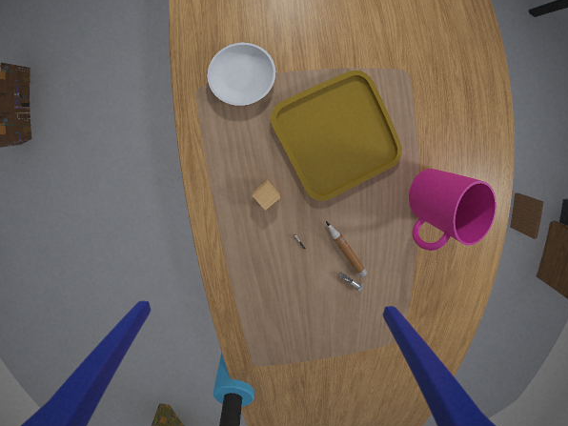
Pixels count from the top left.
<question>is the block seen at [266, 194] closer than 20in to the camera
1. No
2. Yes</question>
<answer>2. Yes</answer>
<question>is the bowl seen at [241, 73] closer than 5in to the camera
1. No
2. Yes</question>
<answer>1. No</answer>
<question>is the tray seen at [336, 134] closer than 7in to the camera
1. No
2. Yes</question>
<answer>1. No</answer>
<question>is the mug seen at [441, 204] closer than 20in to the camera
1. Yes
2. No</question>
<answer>1. Yes</answer>
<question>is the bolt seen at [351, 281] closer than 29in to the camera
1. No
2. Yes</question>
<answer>2. Yes</answer>
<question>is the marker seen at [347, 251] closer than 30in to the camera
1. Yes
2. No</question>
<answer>1. Yes</answer>
